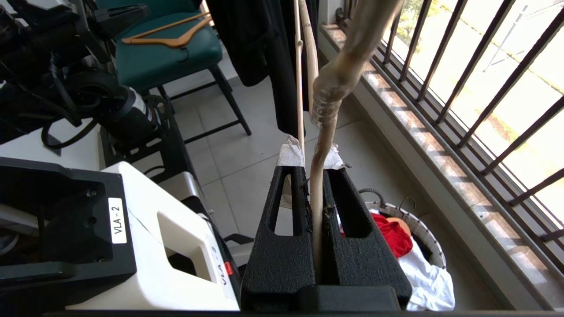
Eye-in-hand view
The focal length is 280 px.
Operator: Estimate the true distance between the surface at [140, 27] and the surface at [237, 179]. I need it in m. Number only.
Robot: 0.82
Operator: From the camera, how far is the surface at [140, 27] in m? Number only.
Robot: 1.23
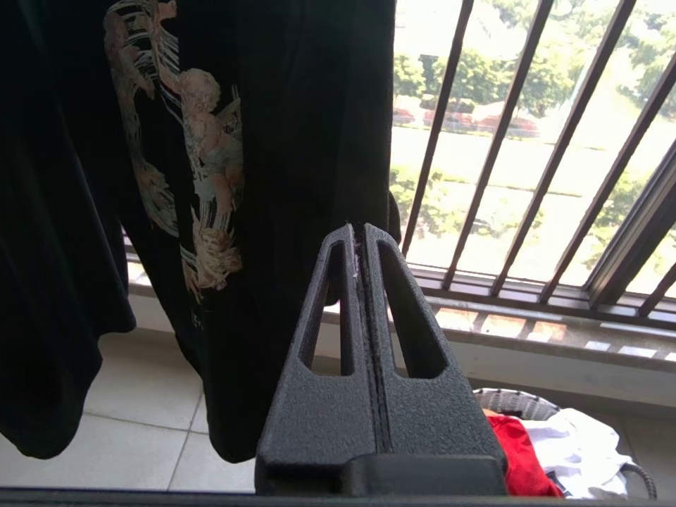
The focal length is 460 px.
Operator: Estimate the true distance between the surface at [555, 258] and the surface at [656, 287]. I need it in m. Number only.
Robot: 0.24
Operator: From the camera, how far is the surface at [555, 258] in m? Number only.
Robot: 1.15
